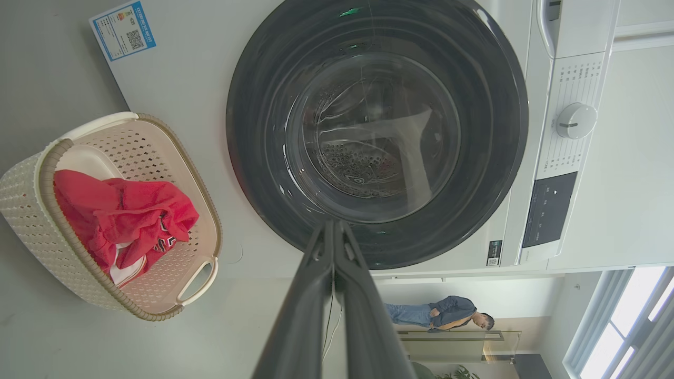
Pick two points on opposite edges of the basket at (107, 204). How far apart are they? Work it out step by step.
Physical span ~ 27.0 cm
Opposite edges: (64, 135), (175, 314)
Span in the image = sqrt((175 - 64)**2 + (314 - 135)**2) = 211 px
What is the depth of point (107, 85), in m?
0.406
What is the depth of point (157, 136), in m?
0.385
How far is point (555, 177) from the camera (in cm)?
39.0
